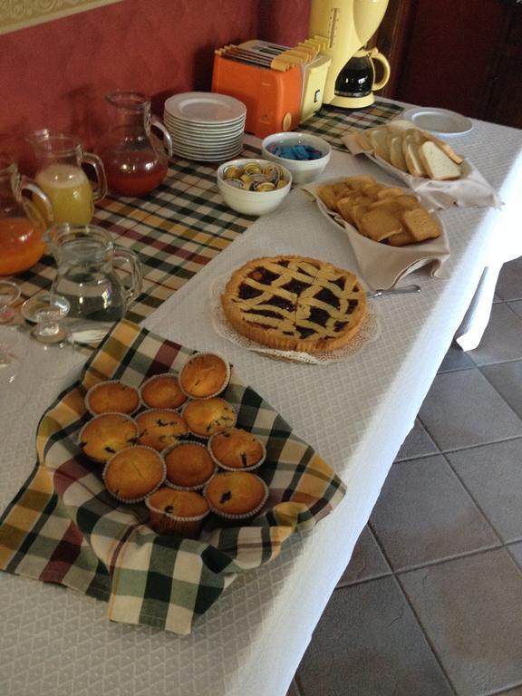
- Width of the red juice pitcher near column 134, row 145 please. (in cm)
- 16.0 cm
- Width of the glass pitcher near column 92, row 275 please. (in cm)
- 15.7 cm
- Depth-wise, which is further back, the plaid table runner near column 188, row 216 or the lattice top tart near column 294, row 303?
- the plaid table runner
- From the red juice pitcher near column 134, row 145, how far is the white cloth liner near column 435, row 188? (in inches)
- 27.2 in
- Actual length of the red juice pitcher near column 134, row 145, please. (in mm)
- 226 mm
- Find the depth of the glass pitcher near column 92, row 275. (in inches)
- 63.9 in
